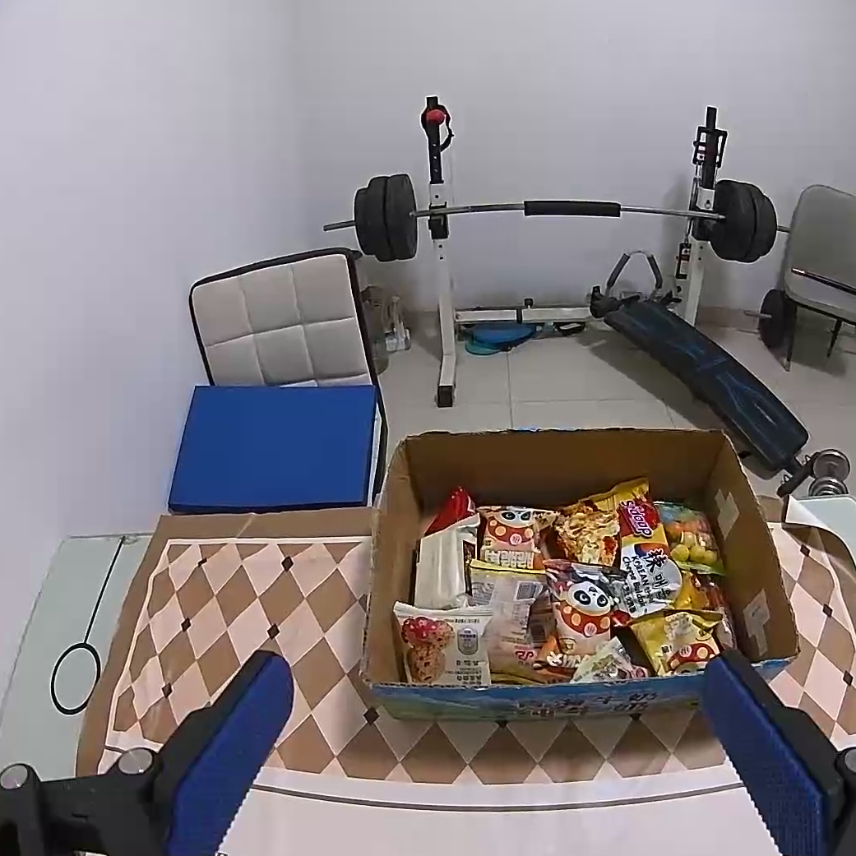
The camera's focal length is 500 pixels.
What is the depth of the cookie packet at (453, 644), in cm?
39.8
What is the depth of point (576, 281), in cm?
196.0
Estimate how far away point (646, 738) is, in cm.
38.2
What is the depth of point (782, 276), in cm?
183.1
